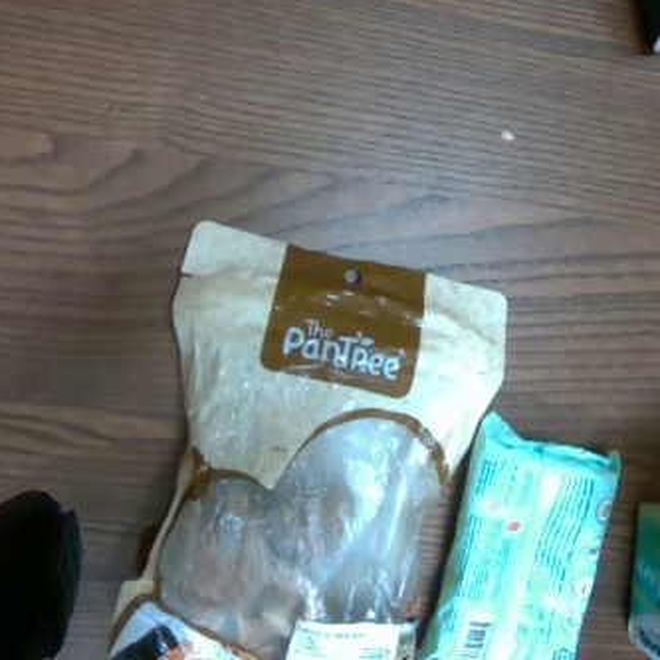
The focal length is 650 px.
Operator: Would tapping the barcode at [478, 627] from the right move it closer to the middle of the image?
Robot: yes
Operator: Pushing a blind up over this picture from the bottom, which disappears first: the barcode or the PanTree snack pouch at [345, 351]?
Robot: the barcode
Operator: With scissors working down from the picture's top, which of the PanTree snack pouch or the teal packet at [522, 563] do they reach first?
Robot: the PanTree snack pouch
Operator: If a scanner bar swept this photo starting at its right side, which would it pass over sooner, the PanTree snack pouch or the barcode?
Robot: the barcode
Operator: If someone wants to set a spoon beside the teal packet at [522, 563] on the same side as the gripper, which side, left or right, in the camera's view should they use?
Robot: left
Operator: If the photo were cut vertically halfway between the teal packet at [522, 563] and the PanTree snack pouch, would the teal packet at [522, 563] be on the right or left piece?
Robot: right
